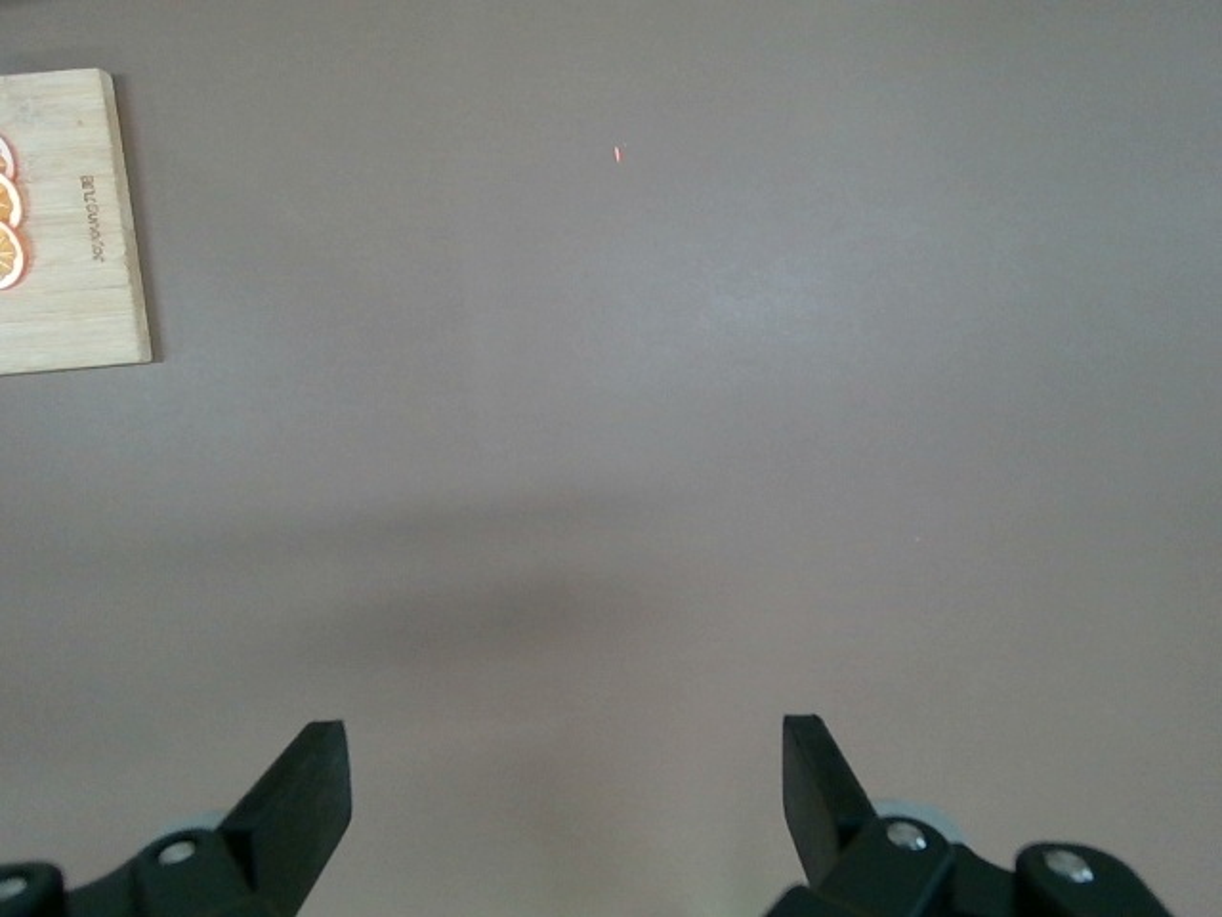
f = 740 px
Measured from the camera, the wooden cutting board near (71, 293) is 0.617 m away.
